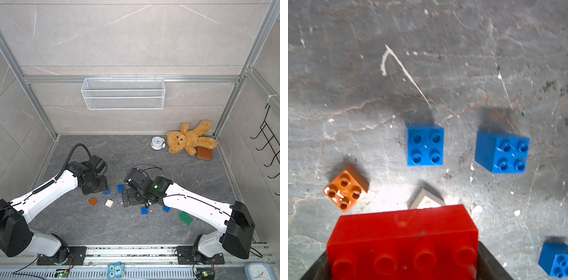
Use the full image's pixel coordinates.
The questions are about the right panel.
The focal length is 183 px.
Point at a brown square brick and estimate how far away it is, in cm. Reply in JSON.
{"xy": [345, 189], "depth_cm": 17.9}
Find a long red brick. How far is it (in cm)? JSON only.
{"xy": [401, 230], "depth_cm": 7.7}
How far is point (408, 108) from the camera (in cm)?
18.6
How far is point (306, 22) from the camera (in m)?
0.162
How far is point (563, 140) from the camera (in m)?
0.207
